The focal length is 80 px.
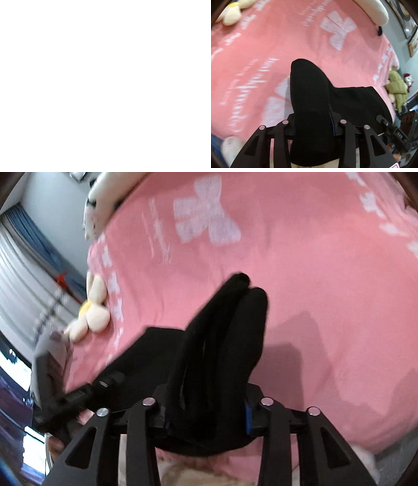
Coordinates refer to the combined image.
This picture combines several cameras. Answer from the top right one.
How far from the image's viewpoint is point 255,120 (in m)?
0.143

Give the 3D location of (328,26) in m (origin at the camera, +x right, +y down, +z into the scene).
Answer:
(0.087, -0.379, 0.396)

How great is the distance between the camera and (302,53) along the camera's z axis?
0.396 metres

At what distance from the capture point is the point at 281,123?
75 mm

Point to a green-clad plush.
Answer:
(397, 89)

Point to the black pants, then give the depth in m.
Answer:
(309, 84), 0.130 m

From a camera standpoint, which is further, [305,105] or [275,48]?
[275,48]

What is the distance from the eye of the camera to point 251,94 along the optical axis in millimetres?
164

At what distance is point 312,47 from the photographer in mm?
426

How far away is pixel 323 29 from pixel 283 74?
0.380m

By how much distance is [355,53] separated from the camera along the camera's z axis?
0.508m

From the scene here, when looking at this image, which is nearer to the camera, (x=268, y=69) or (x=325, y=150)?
(x=325, y=150)

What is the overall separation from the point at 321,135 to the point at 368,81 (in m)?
0.679

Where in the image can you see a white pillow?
(376, 11)

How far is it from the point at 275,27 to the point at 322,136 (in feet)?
1.624

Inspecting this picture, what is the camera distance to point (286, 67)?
28.2 cm

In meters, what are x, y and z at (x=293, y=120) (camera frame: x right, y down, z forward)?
(-0.024, 0.039, 0.085)

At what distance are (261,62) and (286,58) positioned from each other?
11.0cm

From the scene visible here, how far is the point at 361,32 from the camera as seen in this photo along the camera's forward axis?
43.7cm

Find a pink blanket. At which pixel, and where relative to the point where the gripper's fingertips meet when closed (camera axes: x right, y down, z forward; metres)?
(275, 45), offset (-0.189, -0.236, 0.187)

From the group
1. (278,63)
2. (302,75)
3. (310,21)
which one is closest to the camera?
(302,75)
